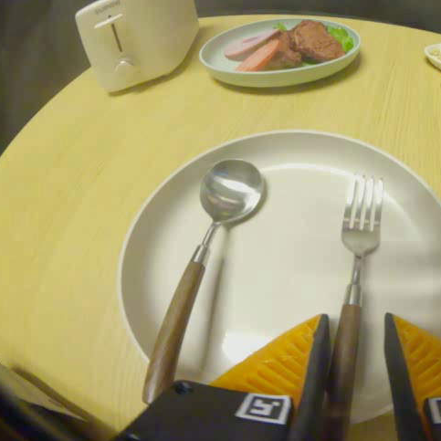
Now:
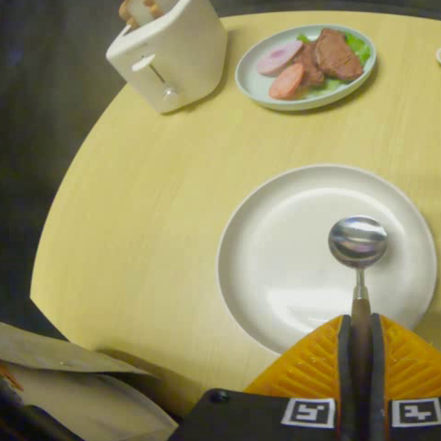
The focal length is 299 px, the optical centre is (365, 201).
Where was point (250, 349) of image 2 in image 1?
hidden
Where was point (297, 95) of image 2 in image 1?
[267, 68]
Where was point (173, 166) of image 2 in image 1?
[110, 144]
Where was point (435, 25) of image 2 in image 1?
[421, 33]
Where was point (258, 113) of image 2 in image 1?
[220, 92]
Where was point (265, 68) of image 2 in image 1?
[234, 51]
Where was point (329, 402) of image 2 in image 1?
on the gripper
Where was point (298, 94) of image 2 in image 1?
[269, 68]
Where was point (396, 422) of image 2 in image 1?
on the gripper
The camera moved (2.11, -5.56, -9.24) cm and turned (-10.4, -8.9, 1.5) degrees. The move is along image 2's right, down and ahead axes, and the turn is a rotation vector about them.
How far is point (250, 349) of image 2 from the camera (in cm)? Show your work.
In image 1: hidden, so can't triangulate
Depth ≈ 26.1 cm
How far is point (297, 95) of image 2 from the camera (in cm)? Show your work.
In image 1: (267, 68)
Lens distortion: too large to triangulate
Depth ≈ 36.8 cm
